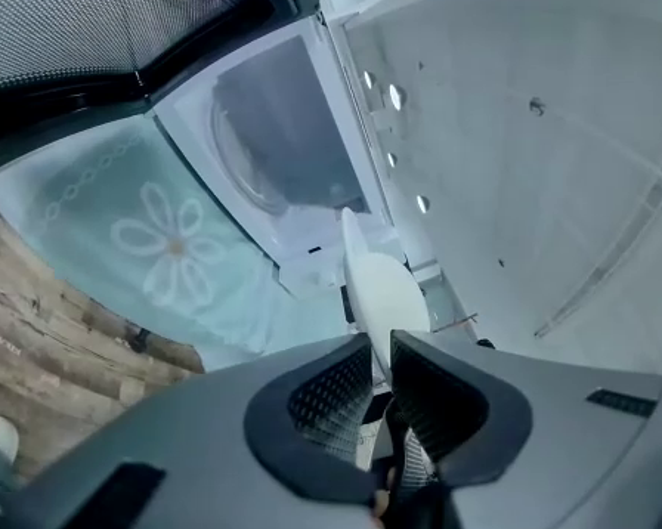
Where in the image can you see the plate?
[381, 296]

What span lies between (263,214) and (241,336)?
0.20 metres

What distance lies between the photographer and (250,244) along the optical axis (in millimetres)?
415

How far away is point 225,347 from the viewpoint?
1.045ft

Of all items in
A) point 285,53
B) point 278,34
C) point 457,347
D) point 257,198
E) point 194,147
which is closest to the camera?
point 457,347

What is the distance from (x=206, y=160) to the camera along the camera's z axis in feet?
0.93

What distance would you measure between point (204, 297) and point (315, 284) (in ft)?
0.69

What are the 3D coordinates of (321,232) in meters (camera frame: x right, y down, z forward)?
(-0.018, -0.057, 0.407)

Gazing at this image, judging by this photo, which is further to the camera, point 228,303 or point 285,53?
point 228,303

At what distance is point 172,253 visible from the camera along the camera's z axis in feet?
0.82

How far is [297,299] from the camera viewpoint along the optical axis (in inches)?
20.33

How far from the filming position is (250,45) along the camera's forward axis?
17.8cm

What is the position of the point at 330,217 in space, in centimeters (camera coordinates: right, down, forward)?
(-0.3, -8.7, 41.5)

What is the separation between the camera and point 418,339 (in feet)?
0.32

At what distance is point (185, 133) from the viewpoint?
0.822ft

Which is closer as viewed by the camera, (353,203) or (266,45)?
(266,45)

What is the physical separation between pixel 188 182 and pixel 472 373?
381mm

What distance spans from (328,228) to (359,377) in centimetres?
32.0
